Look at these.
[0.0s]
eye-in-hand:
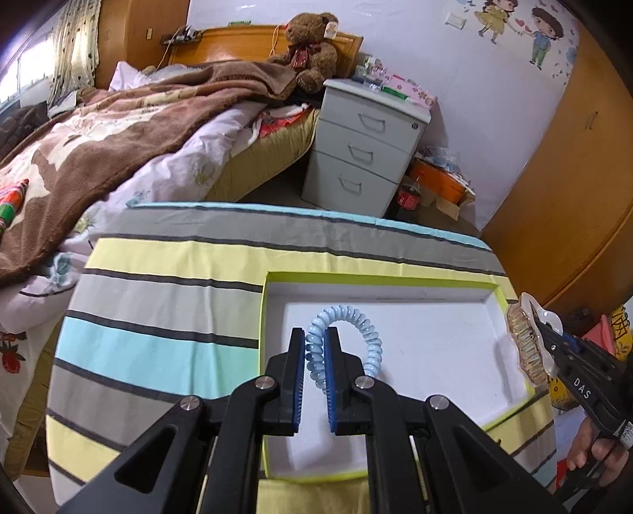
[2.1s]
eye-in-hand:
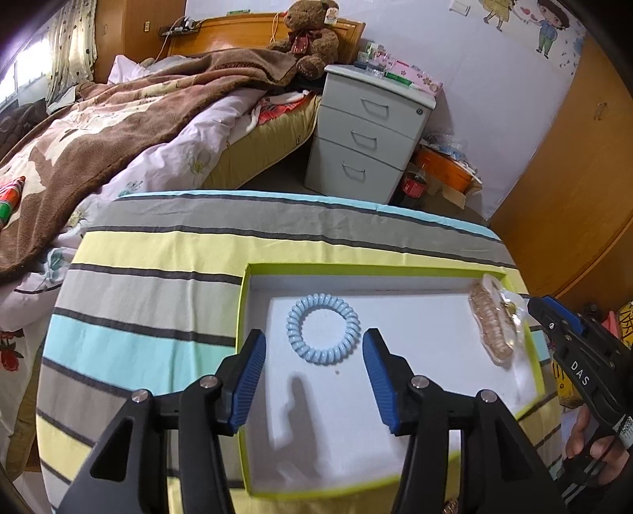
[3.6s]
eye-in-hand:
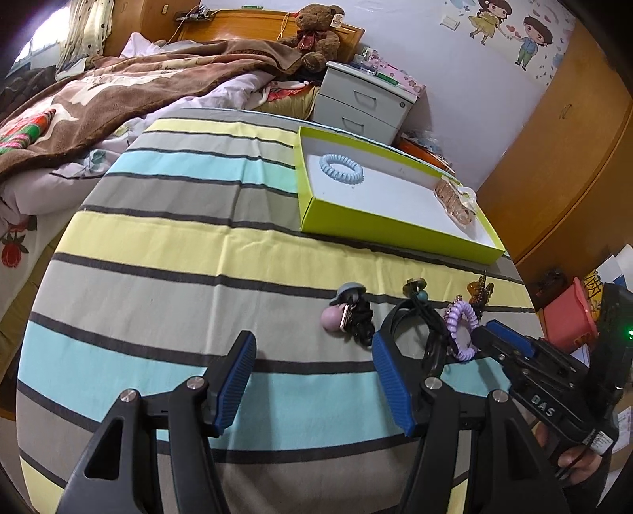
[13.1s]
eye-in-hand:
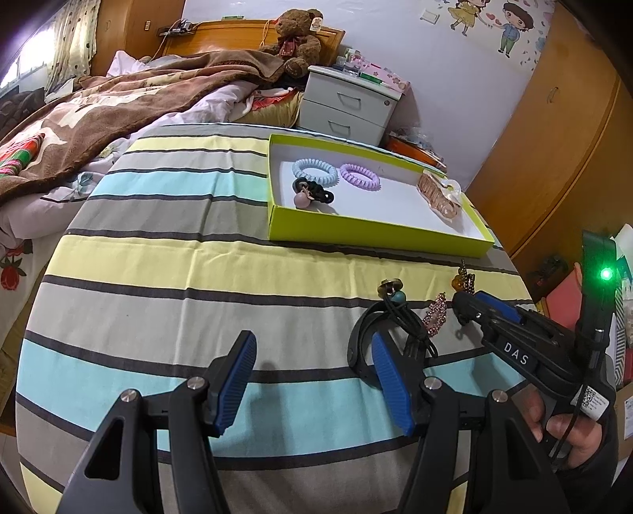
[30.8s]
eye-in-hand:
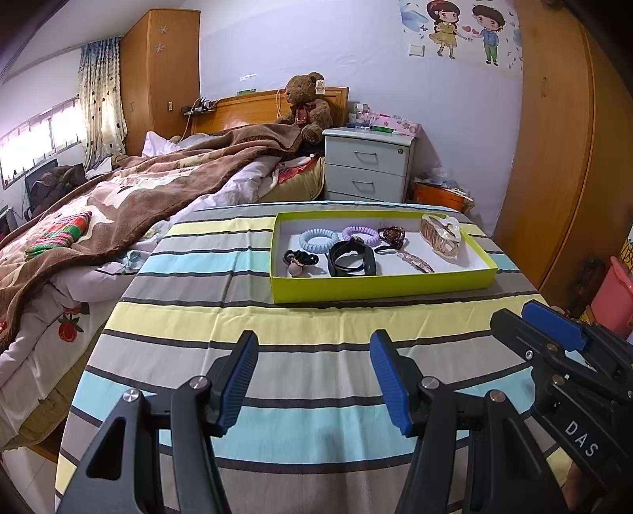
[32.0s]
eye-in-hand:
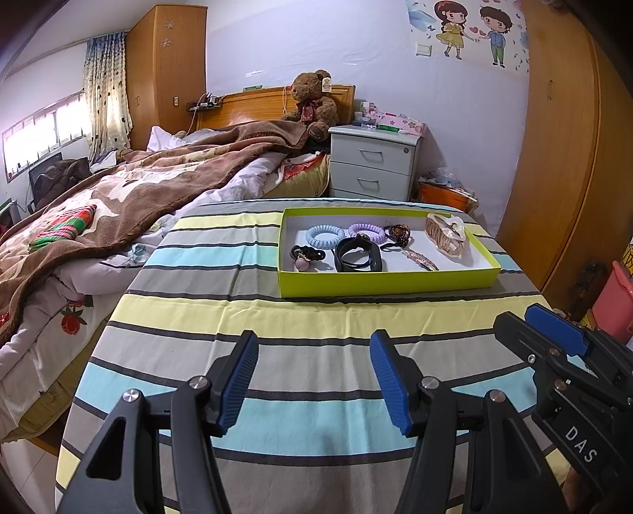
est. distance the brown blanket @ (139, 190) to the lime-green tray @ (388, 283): 83 cm
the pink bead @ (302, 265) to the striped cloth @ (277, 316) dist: 7 cm
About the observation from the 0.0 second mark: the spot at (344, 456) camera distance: 14 cm
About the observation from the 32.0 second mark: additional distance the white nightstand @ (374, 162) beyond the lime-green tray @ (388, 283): 74 cm
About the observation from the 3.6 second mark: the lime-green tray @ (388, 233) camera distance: 20 cm
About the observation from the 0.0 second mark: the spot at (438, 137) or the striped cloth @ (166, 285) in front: the striped cloth @ (166, 285)
